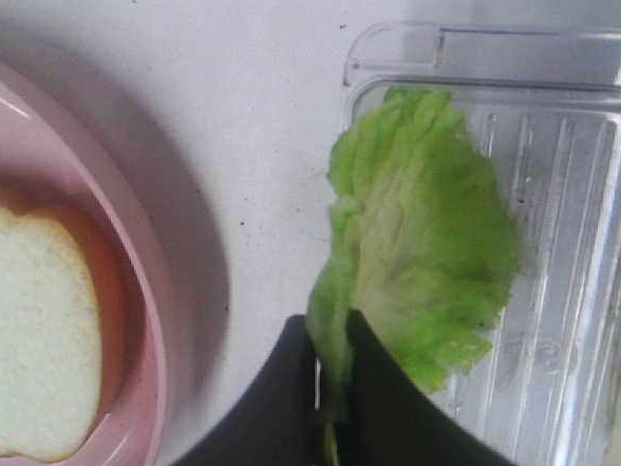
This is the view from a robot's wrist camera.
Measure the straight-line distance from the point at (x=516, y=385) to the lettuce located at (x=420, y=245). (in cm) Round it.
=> Around 6cm.
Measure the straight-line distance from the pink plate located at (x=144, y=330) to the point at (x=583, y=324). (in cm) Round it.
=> Around 15cm.
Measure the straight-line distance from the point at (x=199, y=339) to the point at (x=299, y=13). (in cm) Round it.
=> Around 12cm.
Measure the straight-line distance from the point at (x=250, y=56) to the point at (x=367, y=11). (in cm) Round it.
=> Around 4cm.
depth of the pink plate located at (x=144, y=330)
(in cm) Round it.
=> Approximately 19cm.
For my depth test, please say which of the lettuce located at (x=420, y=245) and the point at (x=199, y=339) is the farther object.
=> The point at (x=199, y=339), by depth.
